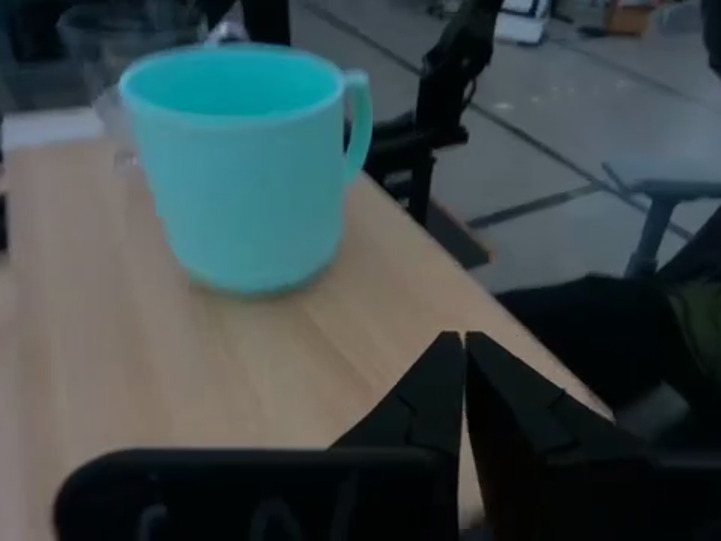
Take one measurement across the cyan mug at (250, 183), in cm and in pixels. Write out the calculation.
Actual size: about 12.2 cm
Edges: (241, 43), (258, 292)
Size in the image = sqrt((258 - 241)^2 + (292 - 43)^2) = 250 px
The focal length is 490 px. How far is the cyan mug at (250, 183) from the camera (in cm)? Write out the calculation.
Depth = focal length * actual size / size in the image = 490 * 12.2 / 250 = 23.9 cm
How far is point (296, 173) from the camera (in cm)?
20.4
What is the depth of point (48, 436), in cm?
17.4
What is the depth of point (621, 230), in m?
2.15
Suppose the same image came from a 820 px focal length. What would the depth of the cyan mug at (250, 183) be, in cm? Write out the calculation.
Depth = focal length * actual size / size in the image = 820 * 12.2 / 250 = 40.0 cm
